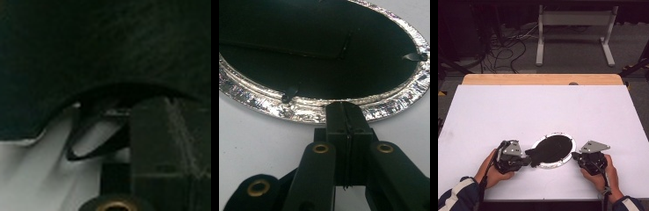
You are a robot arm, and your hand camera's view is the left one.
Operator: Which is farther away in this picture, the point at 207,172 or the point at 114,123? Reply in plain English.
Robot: The more distant is the point at 114,123.
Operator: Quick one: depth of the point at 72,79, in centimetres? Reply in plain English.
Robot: It's 9.9 cm away.
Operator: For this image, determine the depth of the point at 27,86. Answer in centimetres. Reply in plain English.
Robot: Roughly 9.9 cm from the viewpoint.
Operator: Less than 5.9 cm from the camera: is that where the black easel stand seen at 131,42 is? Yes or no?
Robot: No
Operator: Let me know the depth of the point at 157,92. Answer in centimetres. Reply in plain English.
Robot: I'd say 9.9 cm.
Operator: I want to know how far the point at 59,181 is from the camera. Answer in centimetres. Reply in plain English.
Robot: Approximately 10.7 cm.
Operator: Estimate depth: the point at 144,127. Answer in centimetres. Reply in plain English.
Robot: 8.9 cm, roughly.
